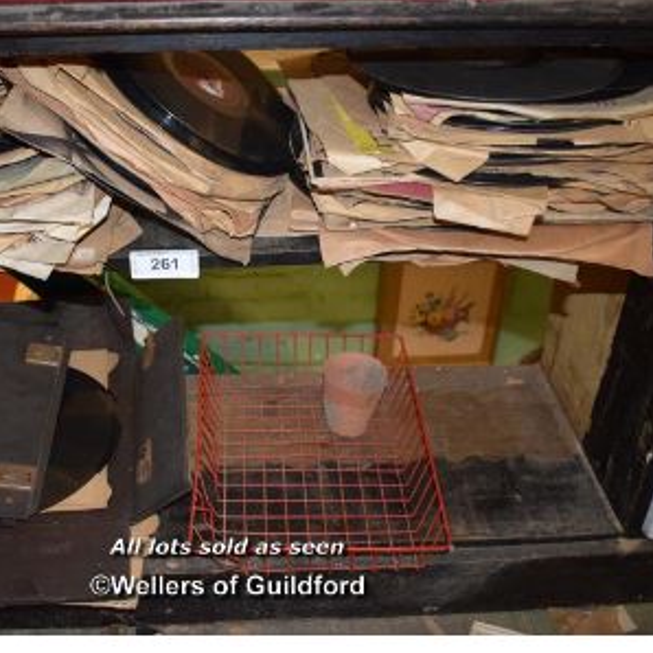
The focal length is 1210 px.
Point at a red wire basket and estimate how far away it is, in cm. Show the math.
Location: (307, 461)
Endpoints: (200, 371), (430, 555)
Span in the image = √((430 - 200)² + (555 - 371)²) = 295 px
Actual span ≈ 28.3 cm
Distance = focal length × actual span / span in the image = 1210 × 28.3 / 295 = 116.1 cm
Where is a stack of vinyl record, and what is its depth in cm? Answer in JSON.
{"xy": [496, 158], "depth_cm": 92.3}
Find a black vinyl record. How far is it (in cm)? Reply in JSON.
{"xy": [69, 445], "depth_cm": 113.2}
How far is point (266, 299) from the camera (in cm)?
146.5
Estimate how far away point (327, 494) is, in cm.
114.5
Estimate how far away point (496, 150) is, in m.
0.91
